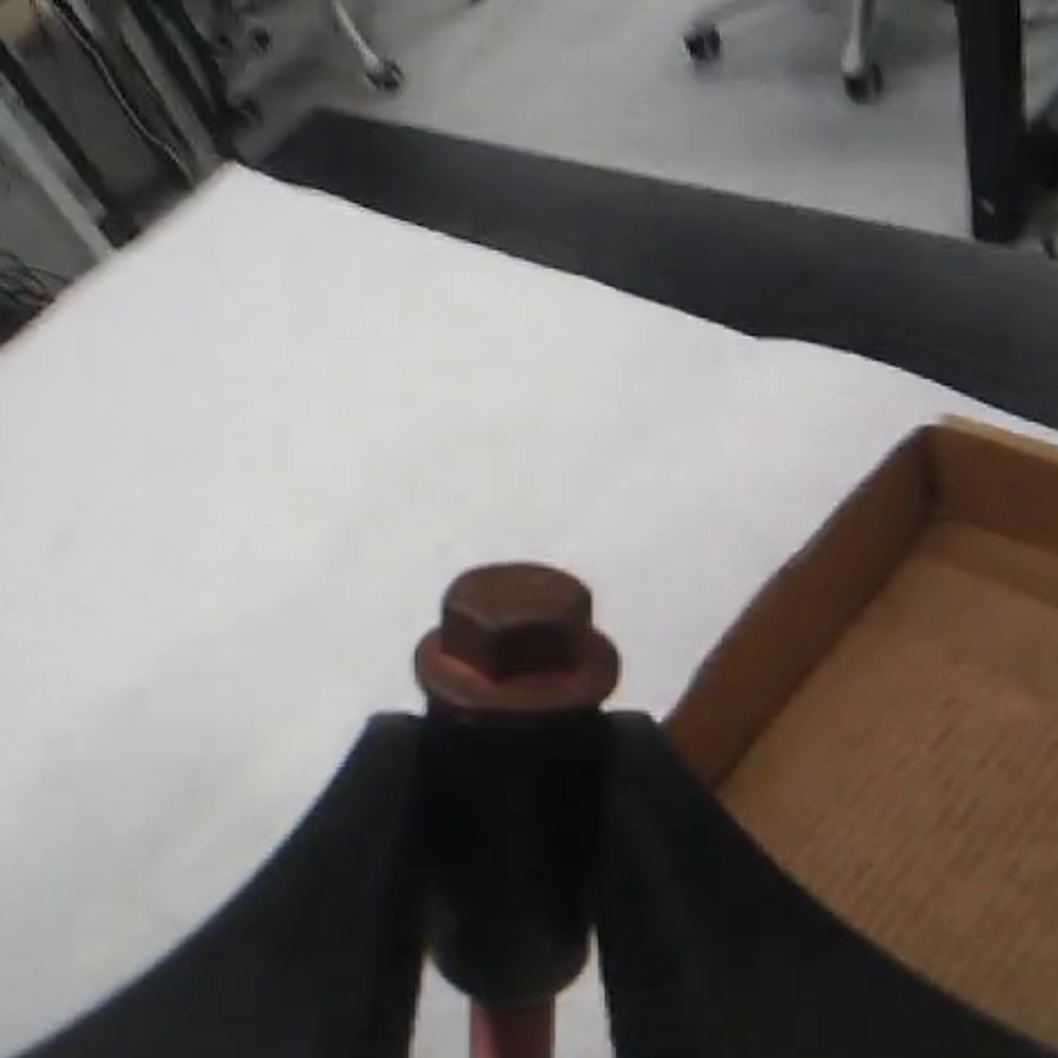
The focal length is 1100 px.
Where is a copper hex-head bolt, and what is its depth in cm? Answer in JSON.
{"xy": [515, 648], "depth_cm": 10.4}
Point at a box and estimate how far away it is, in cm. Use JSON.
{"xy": [962, 716], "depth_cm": 30.2}
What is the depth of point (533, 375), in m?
0.45
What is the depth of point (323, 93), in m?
2.35
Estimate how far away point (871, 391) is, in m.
0.38
